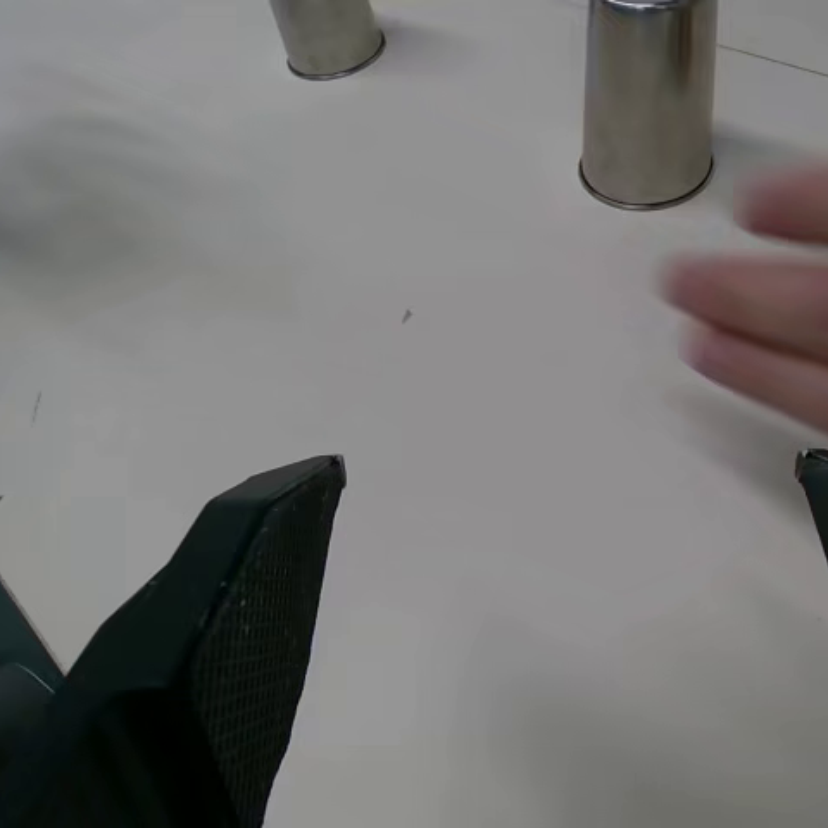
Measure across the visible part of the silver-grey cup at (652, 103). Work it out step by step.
Real size ~ 5.2 cm
Endpoints: (585, 101), (711, 105)
Size in the image = sqrt((711 - 585)**2 + (105 - 101)**2) = 126 px
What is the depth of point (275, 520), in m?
0.076
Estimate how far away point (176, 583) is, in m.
0.065
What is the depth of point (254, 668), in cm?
6.9
